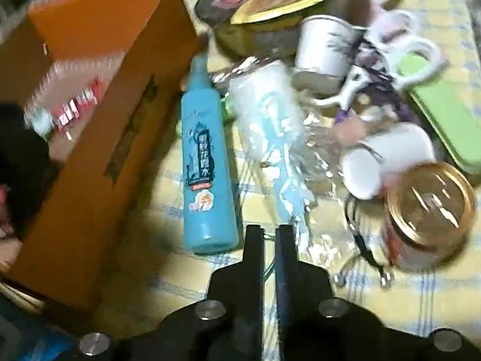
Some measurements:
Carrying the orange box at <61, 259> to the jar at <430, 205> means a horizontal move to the right in the frame.
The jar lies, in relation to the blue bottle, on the right side of it in the image.
